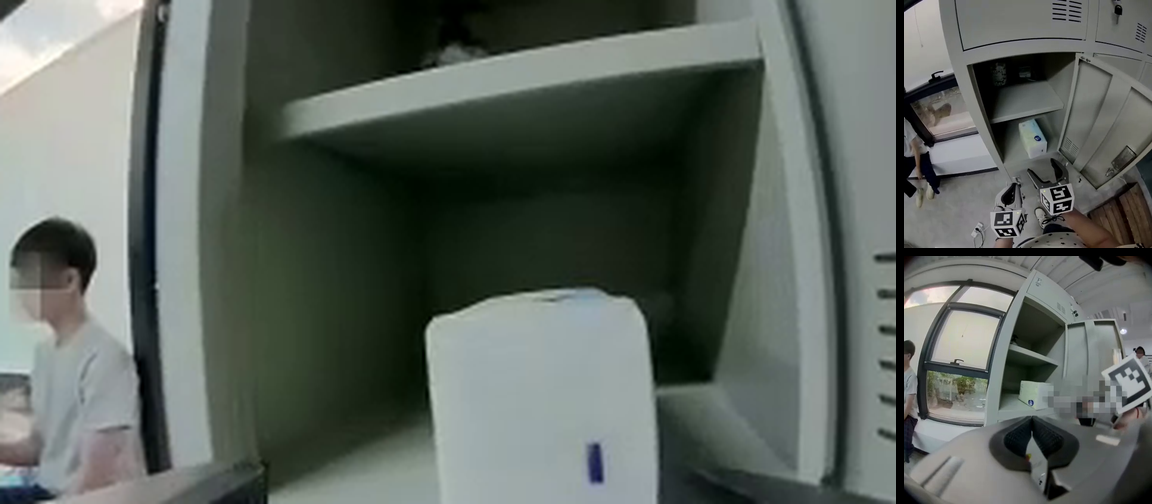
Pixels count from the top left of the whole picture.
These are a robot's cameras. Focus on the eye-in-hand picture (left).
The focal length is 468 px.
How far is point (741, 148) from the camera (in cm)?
23.3
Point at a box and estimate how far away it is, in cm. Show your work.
Location: (546, 431)
Edges: (434, 436), (656, 418)
Size in pixels = √((656 − 434)² + (436 − 418)²) = 223 px
True size ≈ 7.6 cm
Distance = focal length × true size ÷ size in pixels = 468 × 7.6 ÷ 223 = 15.9 cm
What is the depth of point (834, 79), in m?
0.123
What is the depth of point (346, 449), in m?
0.266
